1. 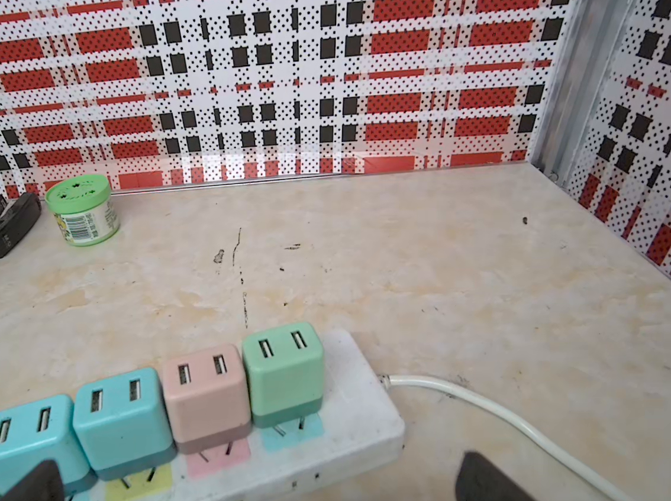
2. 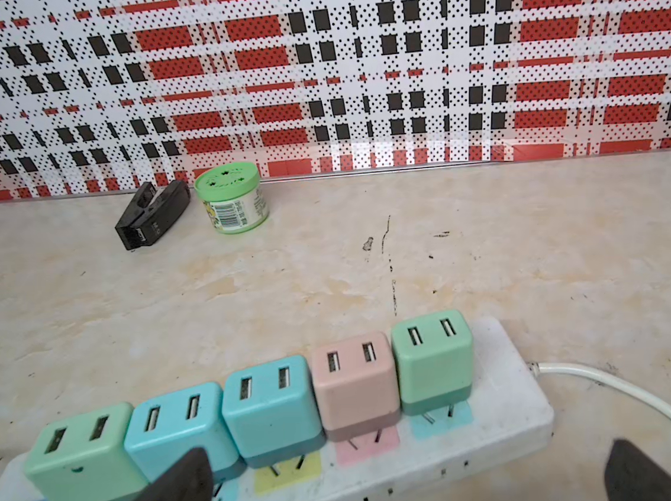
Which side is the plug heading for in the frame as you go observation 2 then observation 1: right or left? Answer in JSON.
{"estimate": "left"}
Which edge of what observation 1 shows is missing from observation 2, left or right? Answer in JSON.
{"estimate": "right"}
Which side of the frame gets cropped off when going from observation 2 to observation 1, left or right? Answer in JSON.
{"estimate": "left"}
